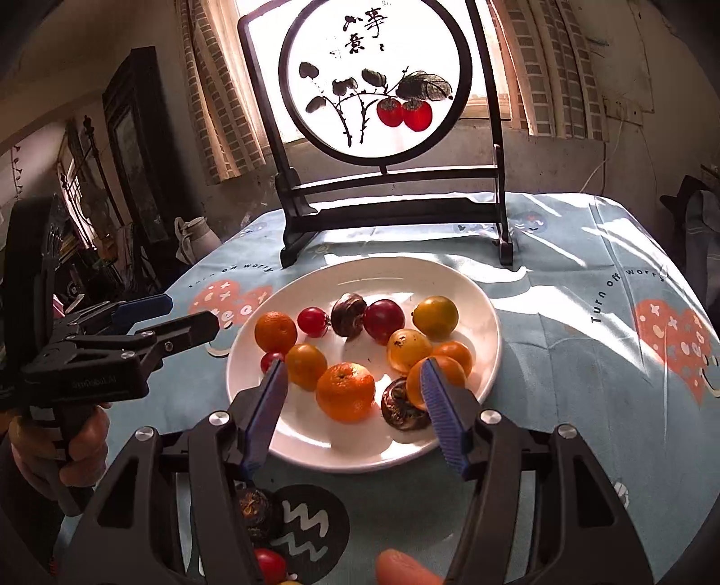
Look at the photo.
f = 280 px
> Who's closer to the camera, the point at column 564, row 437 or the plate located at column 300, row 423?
It's the point at column 564, row 437.
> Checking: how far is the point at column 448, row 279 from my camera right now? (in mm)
Approximately 287 millimetres.
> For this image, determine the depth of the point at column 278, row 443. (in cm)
I'd say 17.4 centimetres.
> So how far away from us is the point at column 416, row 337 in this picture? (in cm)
The camera is 21.6 centimetres from the point at column 416, row 337.
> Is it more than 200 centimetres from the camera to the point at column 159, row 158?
No
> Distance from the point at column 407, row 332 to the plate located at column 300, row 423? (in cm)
Around 11.7 centimetres, point to point.
